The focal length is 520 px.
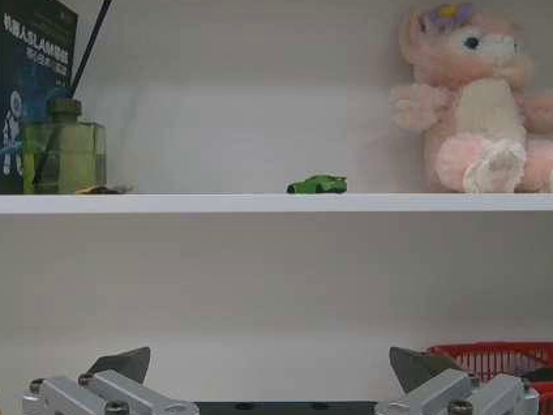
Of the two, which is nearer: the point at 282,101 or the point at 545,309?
the point at 282,101

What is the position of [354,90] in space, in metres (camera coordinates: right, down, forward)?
(0.115, -0.174, 0.789)

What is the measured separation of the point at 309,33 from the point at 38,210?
1.564 ft

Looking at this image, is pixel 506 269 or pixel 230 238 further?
pixel 506 269

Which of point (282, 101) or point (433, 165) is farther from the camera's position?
point (282, 101)

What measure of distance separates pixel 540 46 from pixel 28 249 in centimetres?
83.3

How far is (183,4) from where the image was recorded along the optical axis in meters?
0.751

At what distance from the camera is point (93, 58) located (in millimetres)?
736

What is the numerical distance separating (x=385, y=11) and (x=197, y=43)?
11.18 inches

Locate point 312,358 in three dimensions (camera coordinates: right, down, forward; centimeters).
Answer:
(5.5, 23.3, 78.5)

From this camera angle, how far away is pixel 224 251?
76.5cm

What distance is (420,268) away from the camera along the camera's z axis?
2.649 ft

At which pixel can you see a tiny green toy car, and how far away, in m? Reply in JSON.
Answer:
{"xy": [318, 183], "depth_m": 0.632}

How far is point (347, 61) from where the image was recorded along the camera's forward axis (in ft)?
2.582

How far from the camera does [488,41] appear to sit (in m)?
0.701

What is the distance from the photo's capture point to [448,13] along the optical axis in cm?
73.7

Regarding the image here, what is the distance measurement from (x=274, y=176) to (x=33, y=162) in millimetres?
336

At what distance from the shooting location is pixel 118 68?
29.17 inches
